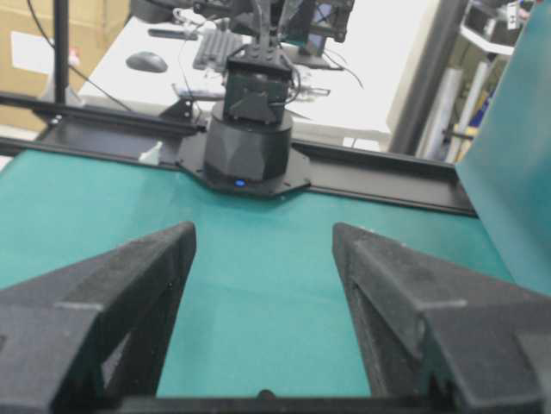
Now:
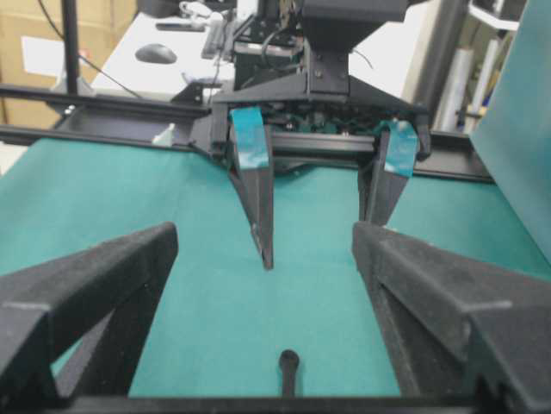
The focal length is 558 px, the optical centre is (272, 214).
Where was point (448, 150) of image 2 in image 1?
[433, 180]
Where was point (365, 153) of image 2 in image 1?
moved
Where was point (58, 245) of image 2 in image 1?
[37, 267]
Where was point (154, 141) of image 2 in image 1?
[141, 159]
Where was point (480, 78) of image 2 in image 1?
[468, 98]
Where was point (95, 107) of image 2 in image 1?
[82, 118]
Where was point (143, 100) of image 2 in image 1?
[130, 113]
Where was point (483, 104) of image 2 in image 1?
[470, 124]
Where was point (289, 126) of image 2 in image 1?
moved
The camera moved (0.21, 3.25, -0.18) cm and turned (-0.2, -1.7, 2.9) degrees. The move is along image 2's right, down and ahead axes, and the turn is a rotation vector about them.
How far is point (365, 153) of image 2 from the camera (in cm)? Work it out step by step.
Match in image 1: it moved, so can't triangulate
Depth ≈ 32.5 cm
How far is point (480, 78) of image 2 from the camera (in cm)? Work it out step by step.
Match in image 1: (468, 98)
Lens distortion: small
With the camera's turn undone = (468, 98) rotated by (0.2, 1.7, -2.9) degrees = (481, 84)
Parallax in y = 84 - 78 = 6 px, too small to triangulate
Depth ≈ 259.9 cm
